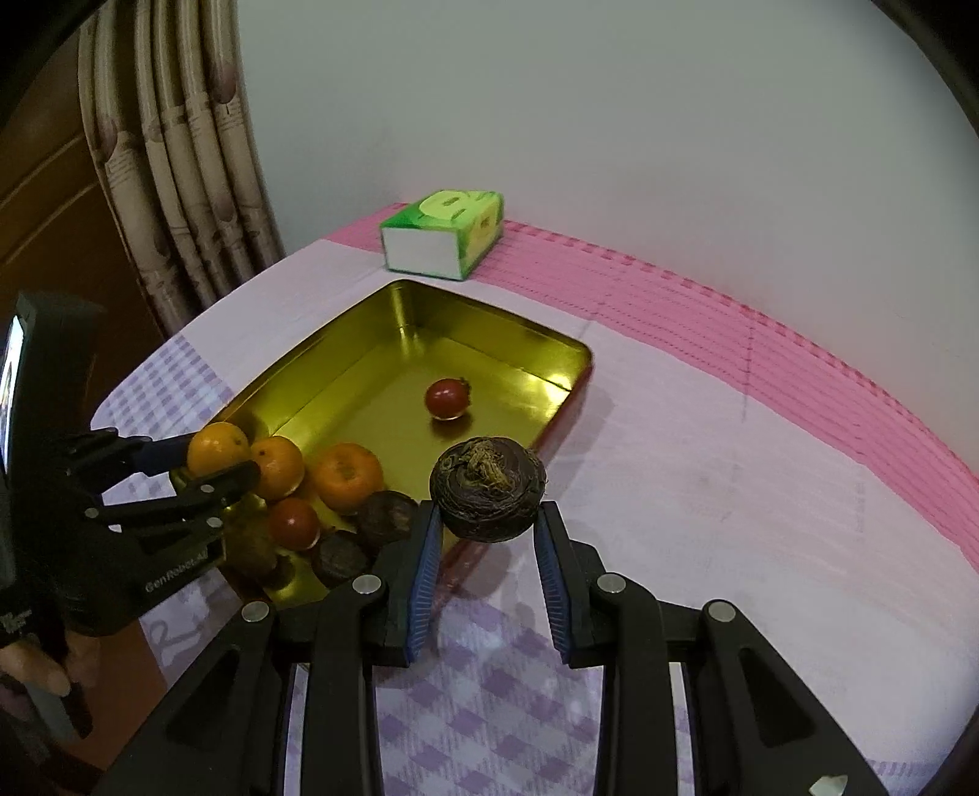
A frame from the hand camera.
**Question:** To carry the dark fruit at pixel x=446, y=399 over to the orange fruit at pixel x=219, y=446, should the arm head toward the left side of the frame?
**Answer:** yes

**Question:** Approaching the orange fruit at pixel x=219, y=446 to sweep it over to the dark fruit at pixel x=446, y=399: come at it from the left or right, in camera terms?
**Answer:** left

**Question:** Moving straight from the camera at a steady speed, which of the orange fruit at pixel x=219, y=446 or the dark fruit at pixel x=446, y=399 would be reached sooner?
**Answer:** the orange fruit

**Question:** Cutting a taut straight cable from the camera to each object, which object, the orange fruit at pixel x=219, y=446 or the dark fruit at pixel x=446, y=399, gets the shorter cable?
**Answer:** the orange fruit

